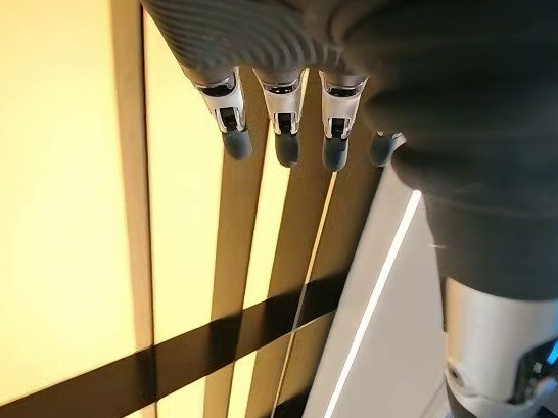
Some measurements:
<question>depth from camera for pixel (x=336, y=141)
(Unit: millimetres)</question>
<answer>177 mm.</answer>
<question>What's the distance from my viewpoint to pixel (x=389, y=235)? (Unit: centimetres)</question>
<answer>85.5 cm.</answer>
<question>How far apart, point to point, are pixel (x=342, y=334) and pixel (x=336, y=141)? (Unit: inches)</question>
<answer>37.4 in.</answer>
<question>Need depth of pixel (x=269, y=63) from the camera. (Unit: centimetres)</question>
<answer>9.6 cm.</answer>
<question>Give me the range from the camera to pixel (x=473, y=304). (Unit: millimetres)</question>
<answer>65 mm.</answer>
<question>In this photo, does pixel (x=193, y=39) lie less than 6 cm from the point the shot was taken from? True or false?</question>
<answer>False.</answer>
